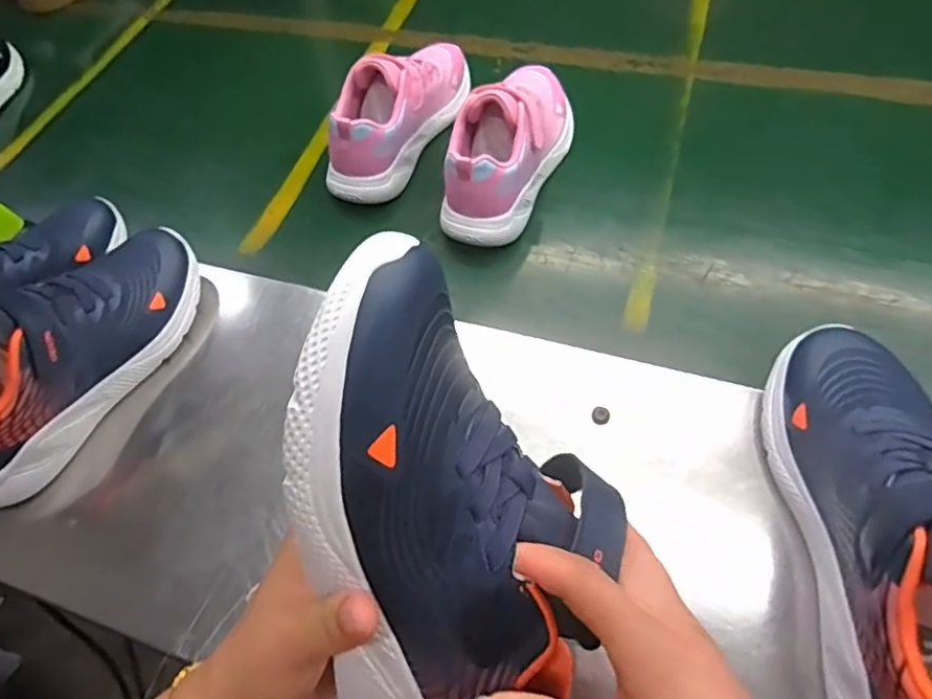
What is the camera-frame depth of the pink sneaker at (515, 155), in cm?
56.5
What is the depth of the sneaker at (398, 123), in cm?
60.6
